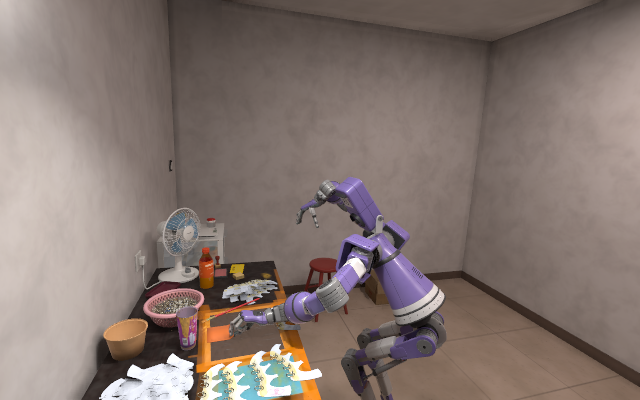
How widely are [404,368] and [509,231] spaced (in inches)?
69.43

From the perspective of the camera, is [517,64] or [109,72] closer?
[109,72]

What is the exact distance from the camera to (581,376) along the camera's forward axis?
2.152 meters

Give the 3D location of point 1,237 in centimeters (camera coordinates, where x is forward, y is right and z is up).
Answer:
(64.7, -66.1, -7.8)

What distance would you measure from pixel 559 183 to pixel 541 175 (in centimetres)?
17.3

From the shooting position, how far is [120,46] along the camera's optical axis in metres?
1.365

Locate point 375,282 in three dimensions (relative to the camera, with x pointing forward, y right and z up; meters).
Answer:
(2.973, 0.529, -0.787)

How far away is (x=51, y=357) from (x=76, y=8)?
102.7 centimetres

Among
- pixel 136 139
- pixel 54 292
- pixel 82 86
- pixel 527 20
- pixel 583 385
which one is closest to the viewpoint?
pixel 54 292

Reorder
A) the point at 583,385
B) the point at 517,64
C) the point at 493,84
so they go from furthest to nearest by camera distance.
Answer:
the point at 493,84, the point at 517,64, the point at 583,385

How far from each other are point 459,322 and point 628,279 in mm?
1202

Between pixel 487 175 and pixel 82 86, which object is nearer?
pixel 82 86

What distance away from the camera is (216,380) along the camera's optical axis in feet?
3.354

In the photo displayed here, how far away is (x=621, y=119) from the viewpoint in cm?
215.7

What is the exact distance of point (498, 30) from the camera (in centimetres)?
290.6

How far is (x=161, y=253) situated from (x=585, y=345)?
10.330ft

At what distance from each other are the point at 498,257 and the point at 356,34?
2584mm

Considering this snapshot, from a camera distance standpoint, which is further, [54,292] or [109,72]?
[109,72]

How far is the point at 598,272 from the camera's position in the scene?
2.305 meters

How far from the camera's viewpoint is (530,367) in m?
2.221

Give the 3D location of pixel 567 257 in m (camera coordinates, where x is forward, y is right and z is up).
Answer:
(2.518, 1.998, -0.464)

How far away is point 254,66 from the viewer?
8.710 ft

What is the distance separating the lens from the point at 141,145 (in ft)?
5.452
